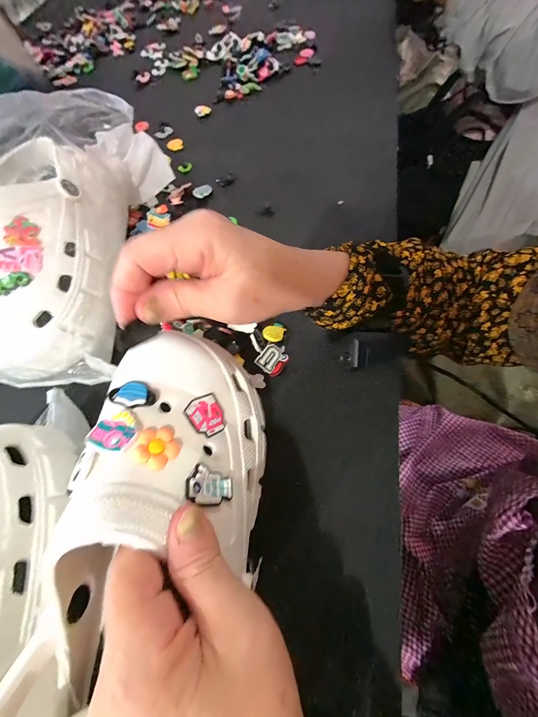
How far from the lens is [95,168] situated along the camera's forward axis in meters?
0.301

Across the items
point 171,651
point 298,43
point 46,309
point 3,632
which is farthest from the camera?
point 298,43

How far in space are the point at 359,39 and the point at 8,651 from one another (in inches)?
59.08

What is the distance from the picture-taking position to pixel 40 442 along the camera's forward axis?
21.1 centimetres

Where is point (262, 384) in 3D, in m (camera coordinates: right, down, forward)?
(-0.006, 0.026, 0.274)

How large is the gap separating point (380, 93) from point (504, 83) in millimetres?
791

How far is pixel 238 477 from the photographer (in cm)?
17.4

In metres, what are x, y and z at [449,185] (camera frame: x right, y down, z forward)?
(0.424, -0.407, 0.649)

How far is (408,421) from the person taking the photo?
0.477 meters

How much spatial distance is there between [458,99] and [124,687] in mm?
959

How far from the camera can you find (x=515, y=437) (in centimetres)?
41.0

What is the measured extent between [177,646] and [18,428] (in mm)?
201

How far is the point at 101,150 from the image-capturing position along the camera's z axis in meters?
0.318

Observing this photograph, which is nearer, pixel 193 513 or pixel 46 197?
pixel 193 513

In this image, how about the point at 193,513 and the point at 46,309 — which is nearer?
the point at 193,513

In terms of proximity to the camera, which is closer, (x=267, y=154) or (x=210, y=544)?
(x=210, y=544)

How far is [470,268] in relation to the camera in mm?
258

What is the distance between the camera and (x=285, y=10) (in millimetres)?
1046

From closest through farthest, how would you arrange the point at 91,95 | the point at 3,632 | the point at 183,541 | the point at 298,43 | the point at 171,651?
1. the point at 171,651
2. the point at 183,541
3. the point at 3,632
4. the point at 91,95
5. the point at 298,43

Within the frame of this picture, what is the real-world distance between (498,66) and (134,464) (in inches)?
30.21

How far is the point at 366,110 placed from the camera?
1108 millimetres

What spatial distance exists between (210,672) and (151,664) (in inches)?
0.81

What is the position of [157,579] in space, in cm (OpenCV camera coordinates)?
(-4.7, 9.4, 11.8)
